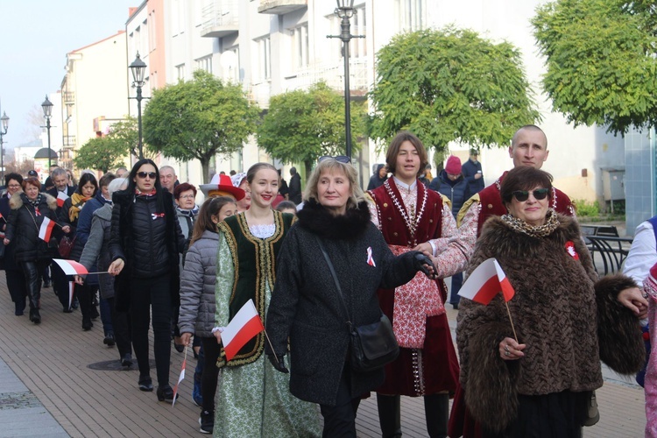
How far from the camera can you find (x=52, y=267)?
14.8 m

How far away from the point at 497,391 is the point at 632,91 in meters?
12.4

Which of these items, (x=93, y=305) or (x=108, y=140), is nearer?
(x=93, y=305)

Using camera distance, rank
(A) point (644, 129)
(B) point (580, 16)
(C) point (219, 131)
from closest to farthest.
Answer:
(B) point (580, 16), (A) point (644, 129), (C) point (219, 131)

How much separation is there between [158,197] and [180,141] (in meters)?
25.8

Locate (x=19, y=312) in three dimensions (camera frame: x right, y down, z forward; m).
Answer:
(-4.50, 1.36, 14.43)

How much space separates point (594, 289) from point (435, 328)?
1517mm

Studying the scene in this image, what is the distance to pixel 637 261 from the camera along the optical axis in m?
4.78

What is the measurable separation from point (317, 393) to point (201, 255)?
8.61ft

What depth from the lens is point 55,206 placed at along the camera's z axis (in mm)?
14305

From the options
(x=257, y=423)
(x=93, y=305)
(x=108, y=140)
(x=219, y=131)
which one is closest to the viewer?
(x=257, y=423)

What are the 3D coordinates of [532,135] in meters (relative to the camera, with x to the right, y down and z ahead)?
(1.22, -0.50, 5.93)

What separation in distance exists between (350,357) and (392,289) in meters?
0.98

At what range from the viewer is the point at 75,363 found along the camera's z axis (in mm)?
10578

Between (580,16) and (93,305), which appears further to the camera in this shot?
(580,16)

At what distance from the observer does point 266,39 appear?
3966cm

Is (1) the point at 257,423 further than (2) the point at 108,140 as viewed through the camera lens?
No

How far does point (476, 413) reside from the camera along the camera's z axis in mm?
4555

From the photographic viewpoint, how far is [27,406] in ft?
27.8

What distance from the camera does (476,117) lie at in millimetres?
20609

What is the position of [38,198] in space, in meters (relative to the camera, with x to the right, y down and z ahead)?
(-4.19, -0.30, 14.30)

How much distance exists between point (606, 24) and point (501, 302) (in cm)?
1272

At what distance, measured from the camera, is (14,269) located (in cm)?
1416
